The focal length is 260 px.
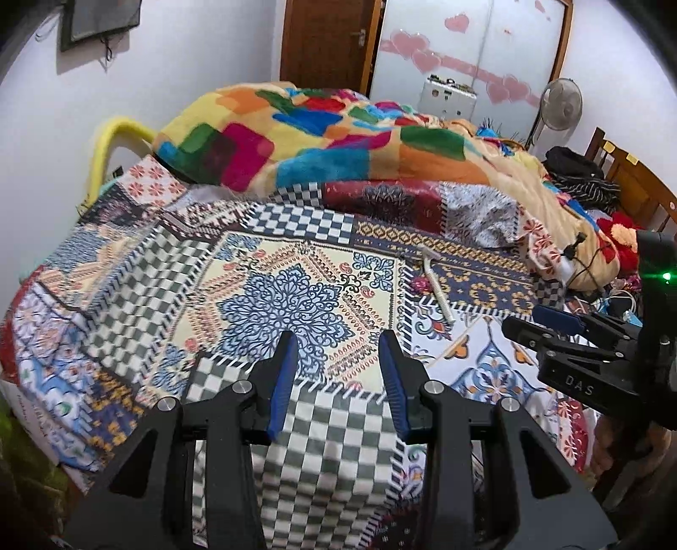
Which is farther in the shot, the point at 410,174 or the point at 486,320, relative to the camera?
the point at 410,174

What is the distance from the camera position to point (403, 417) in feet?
0.24

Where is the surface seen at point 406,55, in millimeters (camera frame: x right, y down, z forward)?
(496, -1593, 1360)

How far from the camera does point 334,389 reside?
0.693ft

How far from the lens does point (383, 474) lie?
163 millimetres

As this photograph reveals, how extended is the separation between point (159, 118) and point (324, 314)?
1.46m

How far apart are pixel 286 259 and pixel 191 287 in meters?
0.12

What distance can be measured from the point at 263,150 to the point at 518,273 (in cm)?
54.0

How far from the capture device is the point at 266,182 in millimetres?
465

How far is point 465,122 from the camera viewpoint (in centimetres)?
95.3

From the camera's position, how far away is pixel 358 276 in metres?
0.30

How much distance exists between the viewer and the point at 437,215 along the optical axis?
42.2cm

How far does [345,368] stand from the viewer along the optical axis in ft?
0.74

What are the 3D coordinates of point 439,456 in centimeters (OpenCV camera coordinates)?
(2.6, 4.8, 5.1)

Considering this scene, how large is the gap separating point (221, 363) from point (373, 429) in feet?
0.49

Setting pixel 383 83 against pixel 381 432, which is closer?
pixel 381 432

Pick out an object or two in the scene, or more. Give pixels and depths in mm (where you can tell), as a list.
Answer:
- bright colour-block blanket [321, 140]: 515 mm
- brown wooden door [330, 42]
- big bed [140, 270]: 262 mm

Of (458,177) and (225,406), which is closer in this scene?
(225,406)
